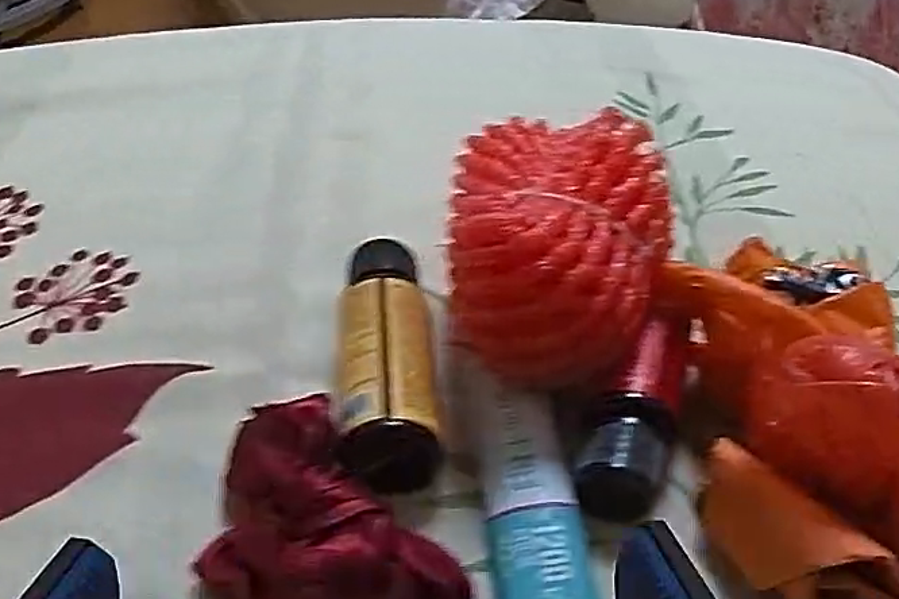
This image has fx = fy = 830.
Q: Suppose the photo fades out column by column, beginning on the right. Is the dark red scrunchie gone before the middle of the picture?
A: no
Q: Someone facing the camera is told to glance toward the dark red scrunchie. With 12 o'clock straight ahead, should they glance nearer 9 o'clock or 3 o'clock?
A: 3 o'clock
